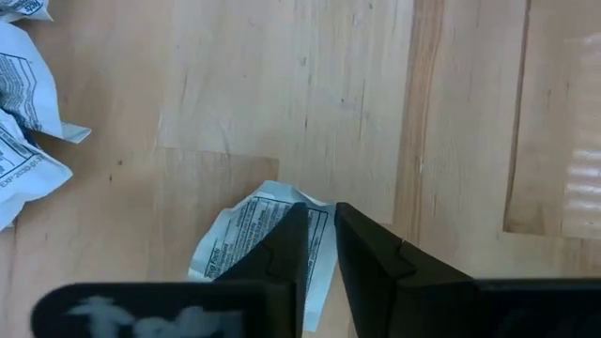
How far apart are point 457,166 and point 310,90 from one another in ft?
0.204

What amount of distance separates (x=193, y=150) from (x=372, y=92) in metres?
0.068

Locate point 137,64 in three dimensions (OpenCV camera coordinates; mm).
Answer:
(-57, -37, 107)

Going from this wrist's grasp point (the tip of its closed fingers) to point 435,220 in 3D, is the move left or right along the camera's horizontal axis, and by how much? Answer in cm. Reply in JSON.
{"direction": "right", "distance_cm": 4.1}

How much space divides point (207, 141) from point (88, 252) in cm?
5.7

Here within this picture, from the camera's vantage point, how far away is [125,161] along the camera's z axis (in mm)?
107

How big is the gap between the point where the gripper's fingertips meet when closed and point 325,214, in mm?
3

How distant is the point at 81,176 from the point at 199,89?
0.169ft

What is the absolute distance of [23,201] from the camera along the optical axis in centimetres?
9.7

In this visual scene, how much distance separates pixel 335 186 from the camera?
0.112 meters

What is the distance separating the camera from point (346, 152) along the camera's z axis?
0.368ft

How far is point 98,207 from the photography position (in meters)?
0.107

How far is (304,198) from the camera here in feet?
0.363

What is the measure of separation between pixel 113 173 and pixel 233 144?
4.3 centimetres

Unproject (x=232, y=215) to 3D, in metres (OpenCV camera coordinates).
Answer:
(-0.024, 0.016, 0.108)

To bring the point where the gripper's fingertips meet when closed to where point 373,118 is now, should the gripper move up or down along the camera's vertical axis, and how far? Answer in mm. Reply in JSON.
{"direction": "up", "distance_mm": 37}

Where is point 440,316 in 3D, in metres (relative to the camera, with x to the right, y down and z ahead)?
(0.022, 0.023, 0.047)

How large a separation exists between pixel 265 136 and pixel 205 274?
5.2 centimetres

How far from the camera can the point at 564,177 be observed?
0.386ft

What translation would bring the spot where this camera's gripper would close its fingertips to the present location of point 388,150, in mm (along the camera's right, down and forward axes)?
(22, -25, 4)

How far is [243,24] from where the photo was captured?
0.109 metres

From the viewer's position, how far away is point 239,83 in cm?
10.9
